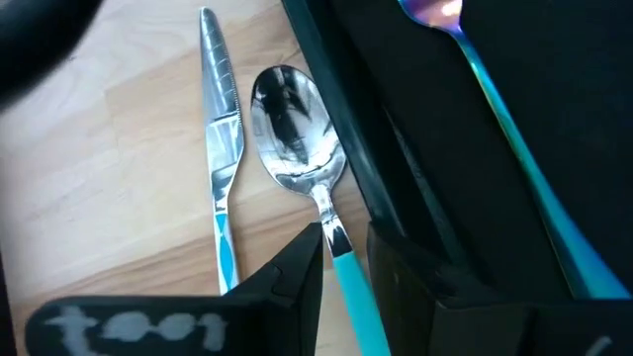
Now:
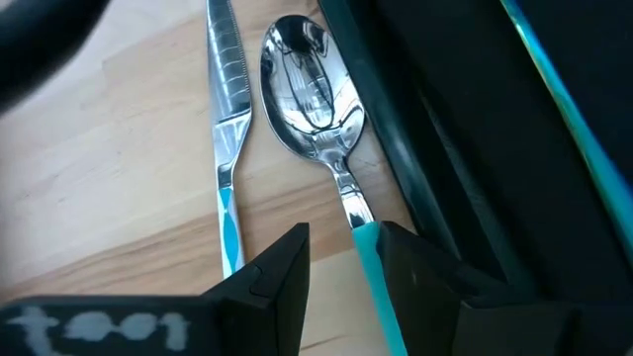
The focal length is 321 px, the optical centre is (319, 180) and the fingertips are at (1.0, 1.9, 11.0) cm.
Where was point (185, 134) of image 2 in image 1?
[183, 162]
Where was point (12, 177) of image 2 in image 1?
[23, 199]
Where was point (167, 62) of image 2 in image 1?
[165, 94]
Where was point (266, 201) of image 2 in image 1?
[258, 224]
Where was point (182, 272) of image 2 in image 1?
[183, 287]
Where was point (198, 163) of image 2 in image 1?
[195, 189]
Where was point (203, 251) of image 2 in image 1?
[201, 269]
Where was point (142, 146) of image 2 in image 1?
[144, 172]
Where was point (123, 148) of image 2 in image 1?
[126, 174]
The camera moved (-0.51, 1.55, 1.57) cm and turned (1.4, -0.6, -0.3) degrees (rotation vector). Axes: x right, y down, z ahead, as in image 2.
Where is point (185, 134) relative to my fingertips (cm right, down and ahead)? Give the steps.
In image 1: (183, 162)
Lens distortion: small
With the camera's turn undone = (183, 162) rotated by (-1.4, 0.6, 0.3) degrees = (187, 169)
Shift in y = 169 - 134 = 35 px
Pixels from centre = 169 - 180 = -11 px
Depth = (focal length * move down - pixels from centre * move ahead) / shift = (321 * 1.55 - (-11) * 1.57) / 35 = (497.55 - (-17.27)) / 35 = 514.82 / 35 = 14.7 cm
Right of the camera = (x - centre x) * depth / focal length = (185 - 319) * 14.7 / 321 = -6.1 cm
Down from the camera = (y - centre y) * depth / focal length = (134 - 180) * 14.7 / 321 = -2.1 cm
From the fingertips = (right, down, depth) - fingertips = (-6.1, -2.1, 14.7) - (1.0, 1.9, 11.0) = (-7.1, -4.0, 3.7) cm
Between the fingers? no
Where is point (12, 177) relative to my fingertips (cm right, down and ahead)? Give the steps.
In image 1: (23, 199)
Lens distortion: small
With the camera's turn undone = (23, 199) rotated by (-1.4, 0.6, 0.3) degrees = (29, 205)
Shift in y = 205 - 177 = 28 px
Pixels from centre = 205 - 180 = 25 px
Depth = (focal length * move down - pixels from centre * move ahead) / shift = (321 * 1.55 - 25 * 1.57) / 28 = (497.55 - 39.25) / 28 = 458.3 / 28 = 16.4 cm
Right of the camera ≈ -15.9 cm
Down from the camera ≈ -0.2 cm
From the fingertips = (right, down, depth) - fingertips = (-15.9, -0.2, 16.4) - (1.0, 1.9, 11.0) = (-16.9, -2.1, 5.4) cm
Between the fingers? no
